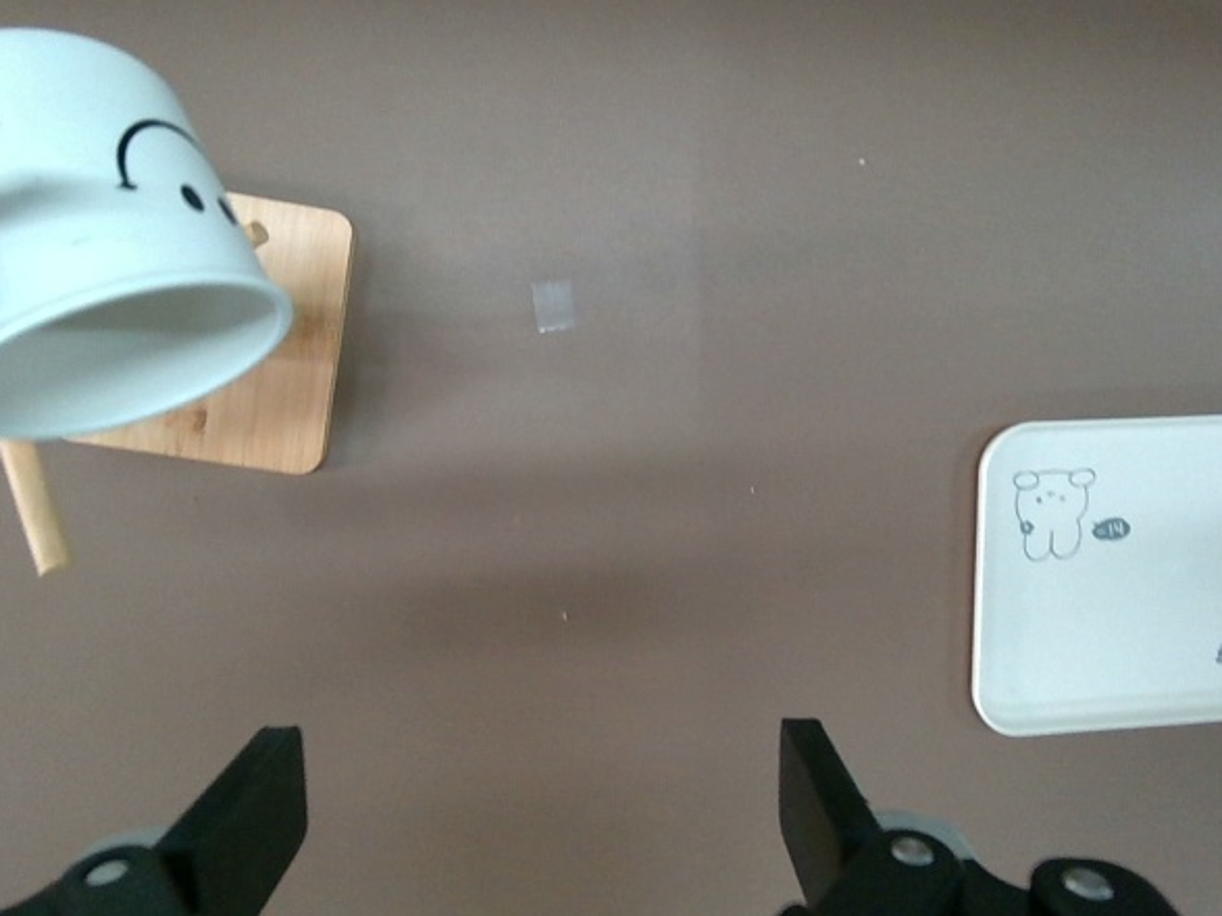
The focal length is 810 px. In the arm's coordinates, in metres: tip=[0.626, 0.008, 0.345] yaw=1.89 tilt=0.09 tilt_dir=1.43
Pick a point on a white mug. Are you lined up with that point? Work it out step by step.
White mug: pixel (88, 248)
Where the gripper would land: (537, 464)
Error right in the picture ~ -0.112 m
Error up in the picture ~ 0.105 m
Picture right, in the arm's axes = (cos(yaw), sin(yaw)) = (cos(1.89), sin(1.89)) = (-0.314, 0.949)
Picture up, in the arm's axes = (-sin(yaw), cos(yaw)) = (-0.949, -0.314)
Move = error right * picture right + error up * picture up = -0.112 * (-0.314, 0.949) + 0.105 * (-0.949, -0.314) = (-0.064, -0.139) m
New position = tip + move = (0.626, 0.008) + (-0.064, -0.139) = (0.562, -0.131) m
Length of the move = sqrt((-0.064)**2 + (-0.139)**2) = 0.153 m
Lined up (within 0.02 m)? 0.153 >= 0.02, so no
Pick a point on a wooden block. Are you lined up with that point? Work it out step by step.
Wooden block: pixel (265, 421)
Where the gripper would land: (537, 464)
Error right in the picture ~ -0.164 m
Error up in the picture ~ 0.032 m
Picture right, in the arm's axes = (cos(yaw), sin(yaw)) = (cos(1.89), sin(1.89)) = (-0.314, 0.949)
Picture up, in the arm's axes = (-sin(yaw), cos(yaw)) = (-0.949, -0.314)
Move = error right * picture right + error up * picture up = -0.164 * (-0.314, 0.949) + 0.032 * (-0.949, -0.314) = (0.021, -0.166) m
New position = tip + move = (0.626, 0.008) + (0.021, -0.166) = (0.647, -0.158) m
Length of the move = sqrt(0.021**2 + (-0.166)**2) = 0.167 m
Lined up (within 0.02 m)? 0.167 >= 0.02, so no
